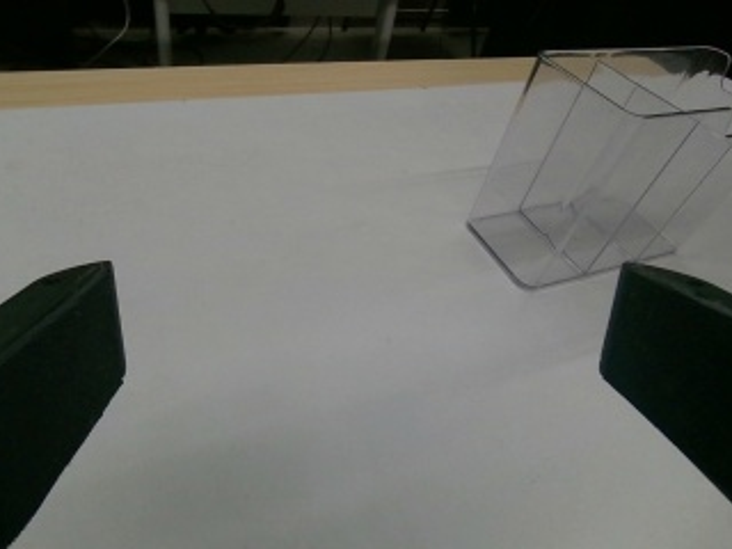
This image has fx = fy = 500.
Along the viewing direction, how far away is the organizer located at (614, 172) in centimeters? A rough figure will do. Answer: 22 centimeters.
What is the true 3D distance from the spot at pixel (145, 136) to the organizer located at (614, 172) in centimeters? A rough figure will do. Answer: 27 centimeters.
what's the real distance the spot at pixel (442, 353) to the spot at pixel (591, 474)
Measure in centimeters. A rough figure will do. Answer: 8 centimeters.
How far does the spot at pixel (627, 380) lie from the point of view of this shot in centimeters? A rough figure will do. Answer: 9 centimeters.
